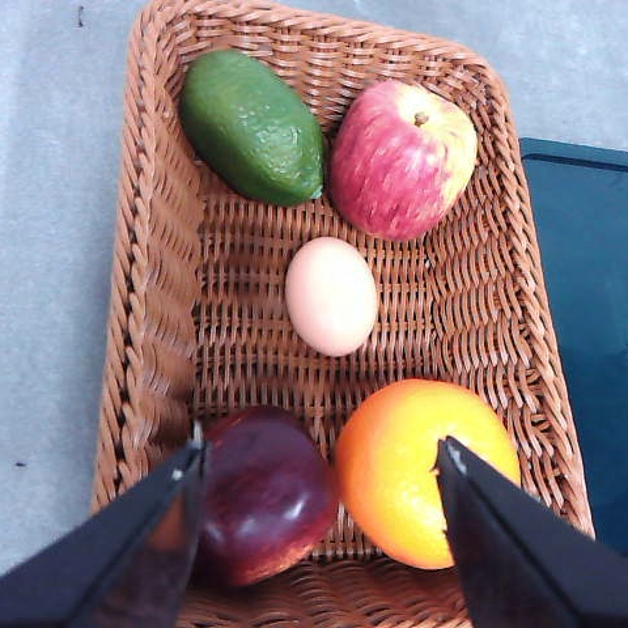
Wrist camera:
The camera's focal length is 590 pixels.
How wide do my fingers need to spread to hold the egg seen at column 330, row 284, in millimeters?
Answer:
~42 millimeters
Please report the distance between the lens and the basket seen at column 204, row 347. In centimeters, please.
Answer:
~28.7 centimeters
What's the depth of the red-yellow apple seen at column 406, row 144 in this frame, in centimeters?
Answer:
~27.4 centimeters
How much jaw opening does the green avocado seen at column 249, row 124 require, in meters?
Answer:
~0.056 meters
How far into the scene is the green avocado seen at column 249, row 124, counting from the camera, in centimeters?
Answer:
~27.9 centimeters
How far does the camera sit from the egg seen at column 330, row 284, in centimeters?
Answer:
~27.6 centimeters
